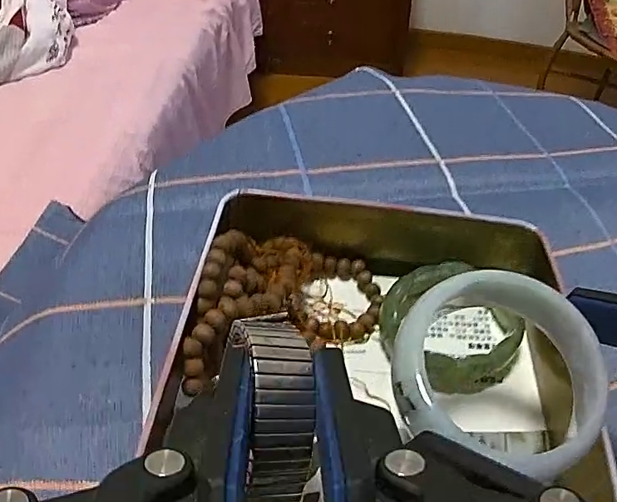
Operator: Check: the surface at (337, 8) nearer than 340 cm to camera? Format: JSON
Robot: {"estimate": true}
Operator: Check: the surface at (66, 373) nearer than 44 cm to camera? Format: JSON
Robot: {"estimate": true}
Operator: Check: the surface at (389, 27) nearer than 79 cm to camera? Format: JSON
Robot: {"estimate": false}
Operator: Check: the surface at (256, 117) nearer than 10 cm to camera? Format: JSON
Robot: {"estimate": false}
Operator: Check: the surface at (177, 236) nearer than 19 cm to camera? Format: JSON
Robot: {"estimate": false}
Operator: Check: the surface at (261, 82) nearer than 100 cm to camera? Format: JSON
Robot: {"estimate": false}
